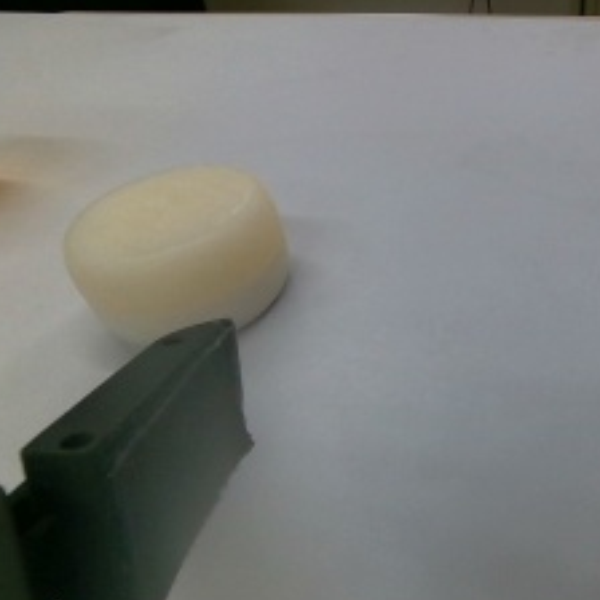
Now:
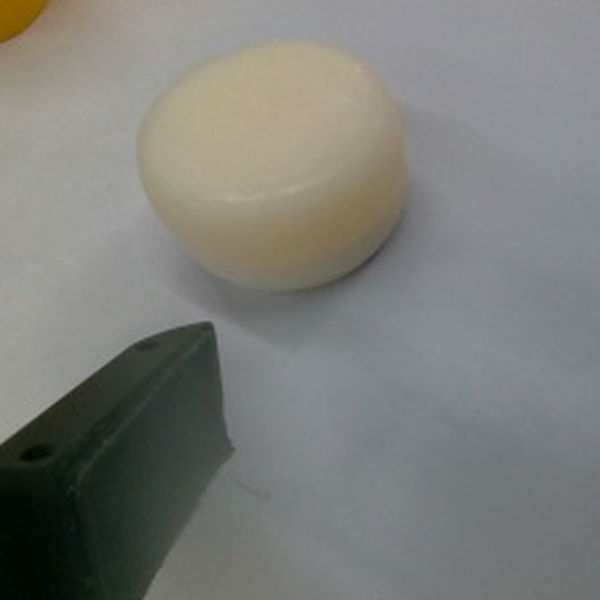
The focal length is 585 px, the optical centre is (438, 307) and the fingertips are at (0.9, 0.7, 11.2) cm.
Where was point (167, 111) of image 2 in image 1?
[88, 215]
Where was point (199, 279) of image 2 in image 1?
[116, 349]
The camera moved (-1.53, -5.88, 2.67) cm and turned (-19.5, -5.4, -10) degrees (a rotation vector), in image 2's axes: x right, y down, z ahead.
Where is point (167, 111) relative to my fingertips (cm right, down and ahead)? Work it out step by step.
Same point in image 1: (88, 215)
Lens distortion: small
Without the rotation = (88, 215) rotated by (19.5, 5.4, 10) degrees = (158, -61)
Shift in y = -61 − 111 = -172 px
Pixels from centre = -61 − 307 = -368 px
Depth = (focal length × move down − pixels from centre × move ahead) ÷ shift = (585 × (-5.88) − (-368) × 2.67) ÷ (-172) = (-3439.8 − (-982.56)) ÷ (-172) = -2457.24 ÷ (-172) = 14.3 cm
Right of the camera = (x − centre x) × depth ÷ focal length = (167 − 438) × 14.3 ÷ 585 = -6.6 cm
Down from the camera = (y − centre y) × depth ÷ focal length = (111 − 307) × 14.3 ÷ 585 = -4.8 cm
From the fingertips = (right, down, depth) − fingertips = (-6.6, -4.8, 14.3) − (0.9, 0.7, 11.2) = (-7.5, -5.5, 3.1) cm
Between the fingers? no
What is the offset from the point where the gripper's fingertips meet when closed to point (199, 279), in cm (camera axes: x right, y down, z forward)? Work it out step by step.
Same point in image 1: (116, 349)
Lens distortion: small
Without the rotation = (116, 349) rotated by (19.5, 5.4, 10) degrees = (186, 96)
Shift in y = 96 − 279 = -183 px
Pixels from centre = 96 − 307 = -211 px
Depth = (focal length × move down − pixels from centre × move ahead) ÷ shift = (585 × (-5.88) − (-211) × 2.67) ÷ (-183) = (-3439.8 − (-563.37)) ÷ (-183) = -2876.43 ÷ (-183) = 15.7 cm
Right of the camera = (x − centre x) × depth ÷ focal length = (199 − 438) × 15.7 ÷ 585 = -6.4 cm
Down from the camera = (y − centre y) × depth ÷ focal length = (279 − 307) × 15.7 ÷ 585 = -0.8 cm
From the fingertips = (right, down, depth) − fingertips = (-6.4, -0.8, 15.7) − (0.9, 0.7, 11.2) = (-7.3, -1.5, 4.5) cm
Between the fingers? no
